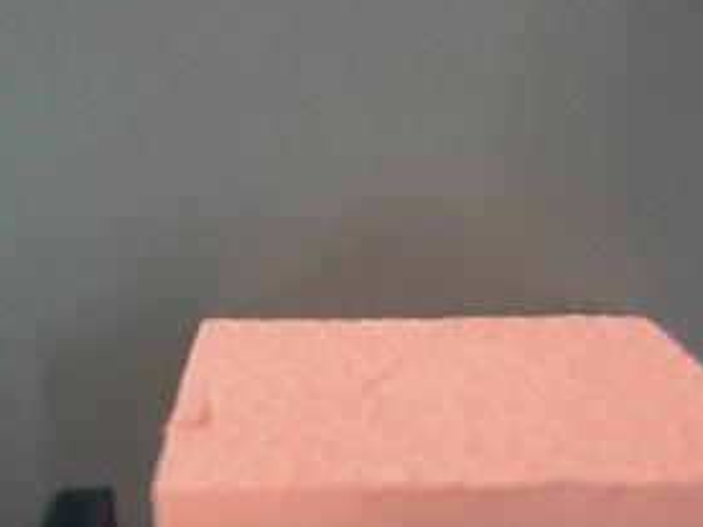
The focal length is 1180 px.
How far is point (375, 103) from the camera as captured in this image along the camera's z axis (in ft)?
0.514

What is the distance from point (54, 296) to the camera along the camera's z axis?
0.157 m

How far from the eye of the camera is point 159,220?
0.513 ft

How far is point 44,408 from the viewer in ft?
0.518

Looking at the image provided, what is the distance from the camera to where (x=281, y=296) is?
6.25 inches

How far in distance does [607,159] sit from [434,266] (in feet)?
0.090

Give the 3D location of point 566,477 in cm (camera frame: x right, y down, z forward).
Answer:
(1.9, 1.9, 10.6)

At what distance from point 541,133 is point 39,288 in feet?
0.230

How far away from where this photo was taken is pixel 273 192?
0.515ft

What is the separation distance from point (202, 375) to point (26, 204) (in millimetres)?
40

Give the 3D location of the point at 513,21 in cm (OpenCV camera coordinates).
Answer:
(2.1, -3.2, 15.6)

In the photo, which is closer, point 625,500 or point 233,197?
point 625,500

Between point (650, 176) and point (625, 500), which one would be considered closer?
point (625, 500)

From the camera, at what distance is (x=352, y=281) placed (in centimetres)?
15.9

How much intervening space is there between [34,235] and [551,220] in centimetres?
6.9

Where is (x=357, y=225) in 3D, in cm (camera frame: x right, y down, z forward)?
(0.1, -0.5, 15.8)

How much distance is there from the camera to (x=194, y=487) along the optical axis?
10.3 cm

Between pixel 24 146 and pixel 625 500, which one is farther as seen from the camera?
pixel 24 146

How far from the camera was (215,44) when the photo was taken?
154mm

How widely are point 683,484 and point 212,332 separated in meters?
0.065

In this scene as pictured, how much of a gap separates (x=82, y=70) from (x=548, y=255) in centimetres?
6.7
